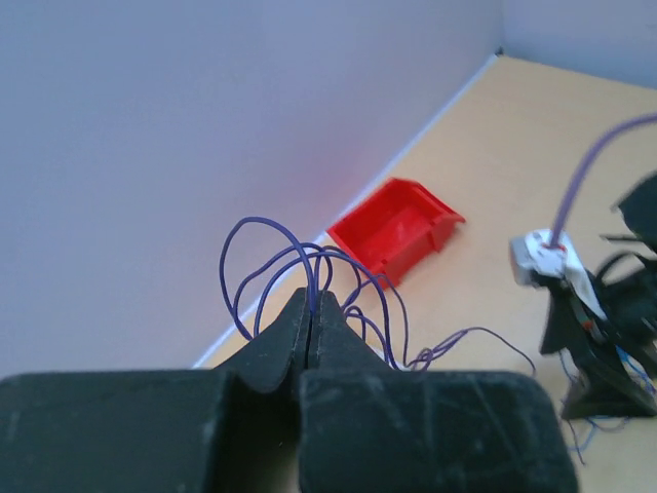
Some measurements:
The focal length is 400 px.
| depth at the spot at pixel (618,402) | 13.3 in |
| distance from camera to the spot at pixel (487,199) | 26.0 in |
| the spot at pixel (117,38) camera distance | 15.5 in |
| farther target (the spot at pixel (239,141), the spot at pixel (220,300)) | the spot at pixel (220,300) |
